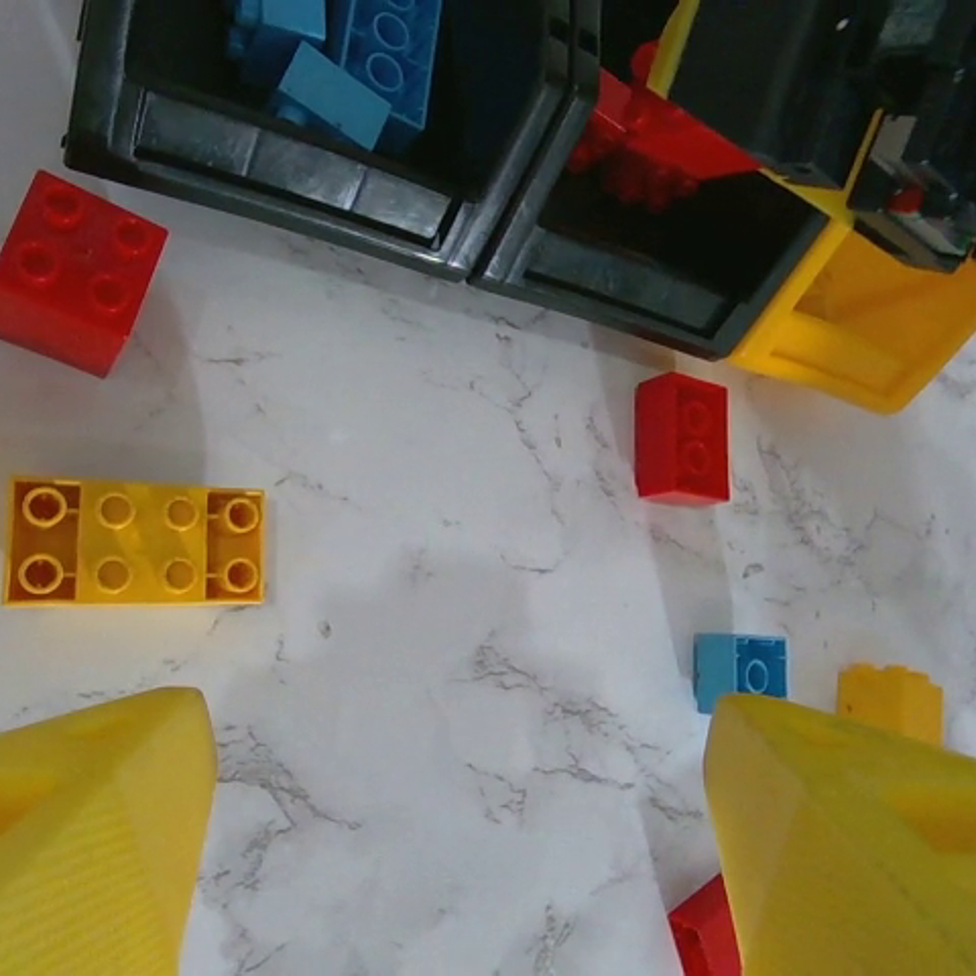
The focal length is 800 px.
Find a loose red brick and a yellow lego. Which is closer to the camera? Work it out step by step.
Loose red brick: at (684, 440), depth ≈ 31.4 cm
Yellow lego: at (137, 543), depth ≈ 20.3 cm
Comparison: 20.3 < 31.4
Answer: yellow lego
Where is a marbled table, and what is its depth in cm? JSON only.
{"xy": [456, 613], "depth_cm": 27.1}
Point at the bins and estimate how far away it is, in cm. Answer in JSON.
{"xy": [293, 184], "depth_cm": 22.3}
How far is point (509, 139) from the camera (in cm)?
23.0
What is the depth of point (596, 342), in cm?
32.3
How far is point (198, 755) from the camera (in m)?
0.091
